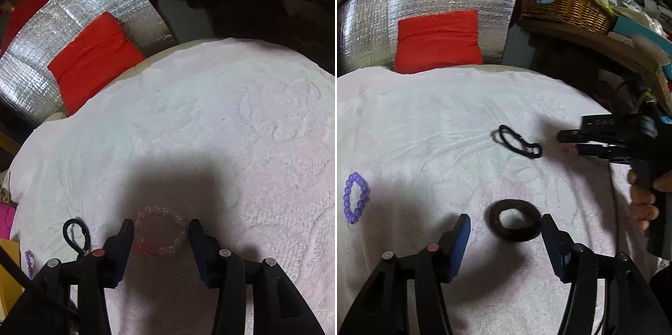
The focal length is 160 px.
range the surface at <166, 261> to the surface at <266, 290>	7.9 centimetres
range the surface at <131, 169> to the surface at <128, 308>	14.0 centimetres
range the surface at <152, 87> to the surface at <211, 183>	19.5 centimetres
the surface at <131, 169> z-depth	16.7 centimetres
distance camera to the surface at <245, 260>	7.2 centimetres
